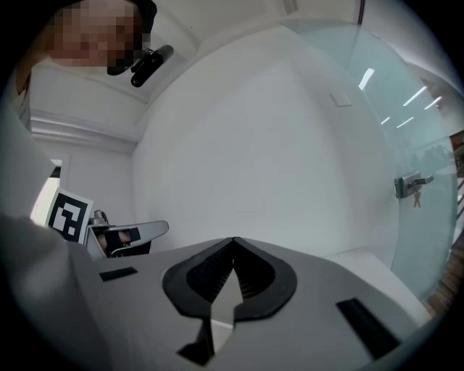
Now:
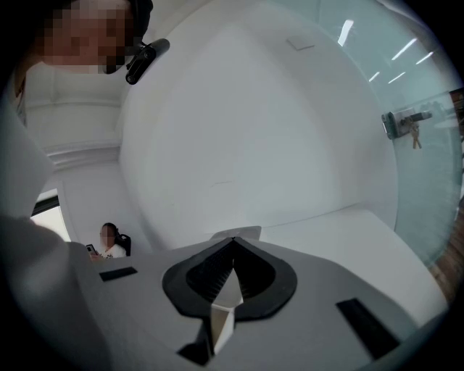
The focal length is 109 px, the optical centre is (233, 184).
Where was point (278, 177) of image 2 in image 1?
[303, 218]
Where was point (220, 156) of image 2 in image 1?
[251, 187]
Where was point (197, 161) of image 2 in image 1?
[226, 186]
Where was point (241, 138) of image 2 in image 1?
[276, 176]
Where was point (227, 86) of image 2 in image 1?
[272, 124]
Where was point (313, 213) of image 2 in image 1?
[325, 252]
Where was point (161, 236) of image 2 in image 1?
[157, 245]
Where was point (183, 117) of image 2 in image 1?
[220, 138]
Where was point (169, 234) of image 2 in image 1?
[168, 246]
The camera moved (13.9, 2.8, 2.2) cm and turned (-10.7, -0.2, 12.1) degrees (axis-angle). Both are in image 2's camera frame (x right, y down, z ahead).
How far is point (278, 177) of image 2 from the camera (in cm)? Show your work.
In image 1: (303, 218)
Lens distortion: too large to triangulate
Depth by eye ≈ 39.8 cm
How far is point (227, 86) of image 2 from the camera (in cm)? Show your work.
In image 1: (272, 124)
Lens distortion: too large to triangulate
Depth by eye ≈ 38.2 cm
